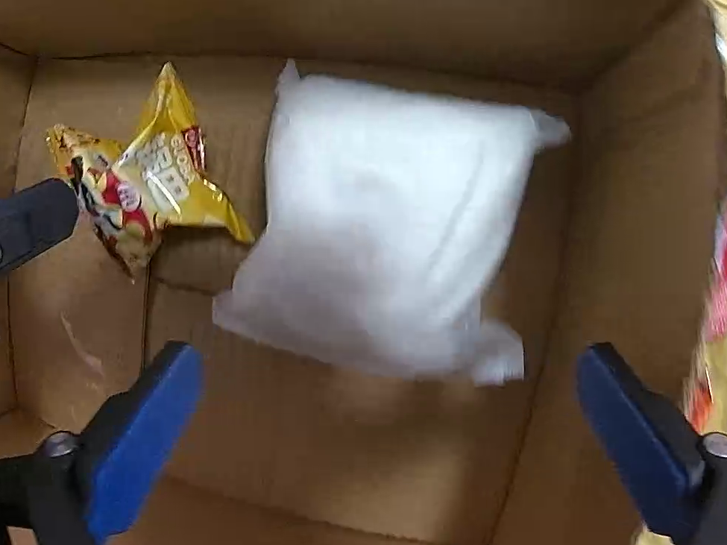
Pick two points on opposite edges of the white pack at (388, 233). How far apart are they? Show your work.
True size: about 9.8 cm
Endpoints: (361, 371), (416, 93)
Apparent size = sqrt((416 - 361)^2 + (371 - 93)^2) = 283 px
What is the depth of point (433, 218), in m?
0.14
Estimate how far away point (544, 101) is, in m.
0.19
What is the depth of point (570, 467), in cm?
14.0
